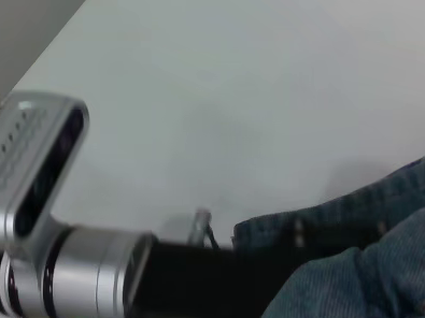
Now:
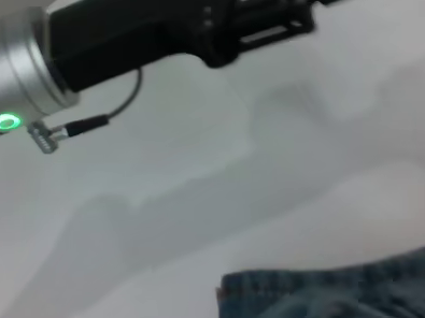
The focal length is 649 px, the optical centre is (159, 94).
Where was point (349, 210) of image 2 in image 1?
[331, 159]
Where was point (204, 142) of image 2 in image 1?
[209, 125]
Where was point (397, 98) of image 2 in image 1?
[359, 62]
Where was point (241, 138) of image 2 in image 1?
[238, 116]
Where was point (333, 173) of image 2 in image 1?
[315, 132]
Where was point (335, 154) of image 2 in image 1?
[315, 116]
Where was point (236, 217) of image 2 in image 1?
[243, 182]
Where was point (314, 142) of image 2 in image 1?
[298, 110]
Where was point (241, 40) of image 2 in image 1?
moved
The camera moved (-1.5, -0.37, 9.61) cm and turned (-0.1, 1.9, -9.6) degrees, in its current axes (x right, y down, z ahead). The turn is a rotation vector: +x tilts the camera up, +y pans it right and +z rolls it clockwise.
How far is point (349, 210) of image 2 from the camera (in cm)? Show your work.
Same point in image 1: (331, 159)
Lens distortion: small
Corrected for the turn = (331, 159) rotated by (0.1, -1.9, 9.6) degrees = (295, 183)
Parallax in x = 295 − 349 = -54 px
Pixels from centre = 295 − 159 = 136 px
Depth = (focal length × move right − pixels from centre × move ahead) / parallax = (649 × (-1.5) − 136 × 9.61) / (-54) = (-973.5 − 1306.96) / (-54) = -2280.46 / (-54) = 42.2 cm
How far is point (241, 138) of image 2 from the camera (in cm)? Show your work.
Same point in image 1: (238, 116)
Lens distortion: small
Corrected for the turn = (238, 116) rotated by (0.1, -1.9, 9.6) degrees = (212, 126)
Parallax in x = 212 − 241 = -29 px
Pixels from centre = 212 − 159 = 53 px
Depth = (focal length × move right − pixels from centre × move ahead) / parallax = (649 × (-1.5) − 53 × 9.61) / (-29) = (-973.5 − 509.33) / (-29) = -1482.83 / (-29) = 51.1 cm
